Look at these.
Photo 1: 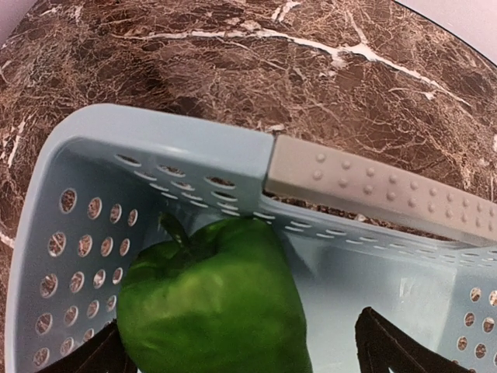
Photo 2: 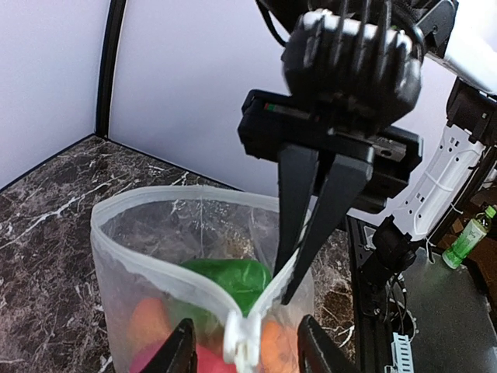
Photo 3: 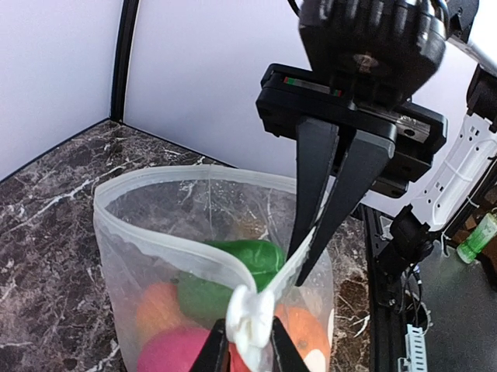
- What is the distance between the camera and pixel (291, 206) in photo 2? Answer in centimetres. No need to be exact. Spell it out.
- Twelve centimetres
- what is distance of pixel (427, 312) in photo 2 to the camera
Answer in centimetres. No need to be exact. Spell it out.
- Forty-three centimetres
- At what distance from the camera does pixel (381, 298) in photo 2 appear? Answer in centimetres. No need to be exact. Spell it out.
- Forty-four centimetres
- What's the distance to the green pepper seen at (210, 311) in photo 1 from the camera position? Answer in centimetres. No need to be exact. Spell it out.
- Seven centimetres
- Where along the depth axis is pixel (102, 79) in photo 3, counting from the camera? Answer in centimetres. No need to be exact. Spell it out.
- Fifty-nine centimetres
